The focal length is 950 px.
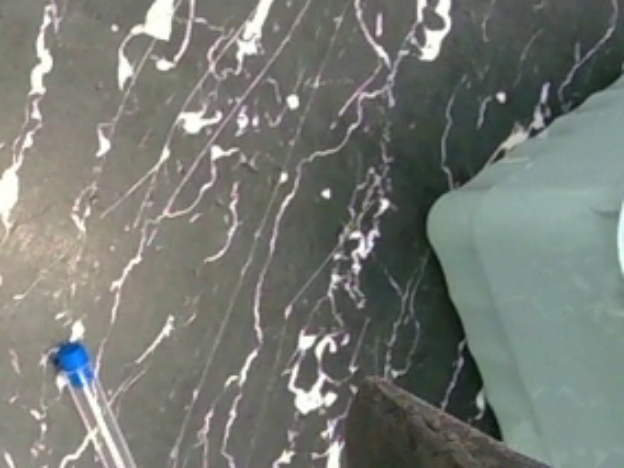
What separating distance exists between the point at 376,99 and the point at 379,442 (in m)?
0.378

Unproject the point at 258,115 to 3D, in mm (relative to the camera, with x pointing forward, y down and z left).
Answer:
(460, -56, 27)

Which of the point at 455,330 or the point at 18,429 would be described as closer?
the point at 18,429

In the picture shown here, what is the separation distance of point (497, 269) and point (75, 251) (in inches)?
7.99

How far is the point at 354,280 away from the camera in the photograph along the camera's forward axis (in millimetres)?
500

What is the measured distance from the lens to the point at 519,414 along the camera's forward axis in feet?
1.751

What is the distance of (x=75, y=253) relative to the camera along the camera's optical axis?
406 mm

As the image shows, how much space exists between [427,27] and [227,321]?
0.187m

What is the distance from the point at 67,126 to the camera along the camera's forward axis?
0.400m

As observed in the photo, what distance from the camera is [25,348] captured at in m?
0.394

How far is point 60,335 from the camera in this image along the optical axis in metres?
0.404

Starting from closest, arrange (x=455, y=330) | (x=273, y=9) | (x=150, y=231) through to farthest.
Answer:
(x=150, y=231)
(x=273, y=9)
(x=455, y=330)

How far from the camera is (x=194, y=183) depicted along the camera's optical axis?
44.0 centimetres

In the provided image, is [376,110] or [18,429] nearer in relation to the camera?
[18,429]

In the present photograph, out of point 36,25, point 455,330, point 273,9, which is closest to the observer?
point 36,25

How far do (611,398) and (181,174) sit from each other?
0.215 meters

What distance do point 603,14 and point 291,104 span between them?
0.222m

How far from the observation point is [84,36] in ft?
1.322

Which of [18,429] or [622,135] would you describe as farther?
[622,135]

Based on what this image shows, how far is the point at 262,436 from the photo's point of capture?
47.2 cm

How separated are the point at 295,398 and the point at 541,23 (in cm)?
25.1

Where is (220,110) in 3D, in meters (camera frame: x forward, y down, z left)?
(0.447, -0.057, 0.043)

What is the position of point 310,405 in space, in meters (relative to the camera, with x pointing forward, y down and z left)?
(0.488, 0.086, 0.002)
